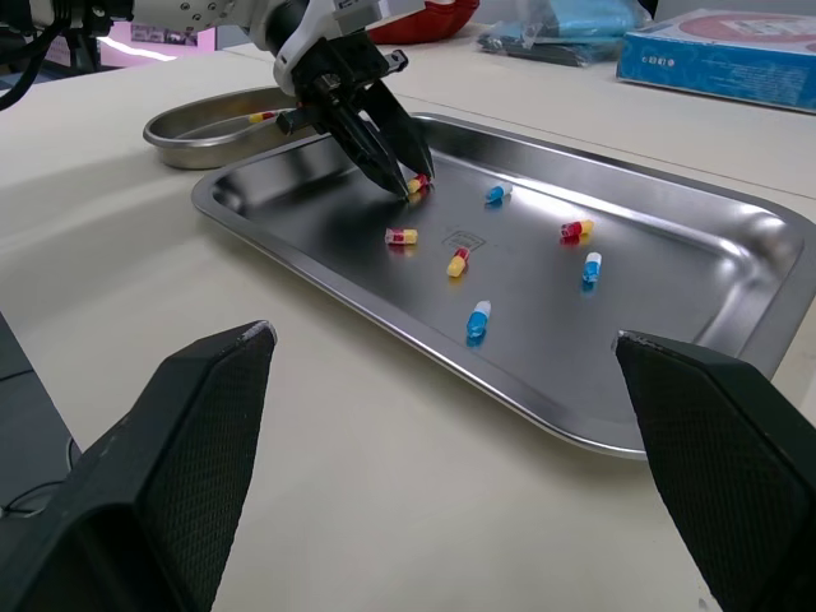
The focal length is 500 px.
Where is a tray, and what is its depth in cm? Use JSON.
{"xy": [709, 267], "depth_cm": 25.6}
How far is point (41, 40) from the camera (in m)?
0.284
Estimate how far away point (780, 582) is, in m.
0.060
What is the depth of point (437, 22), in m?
0.709
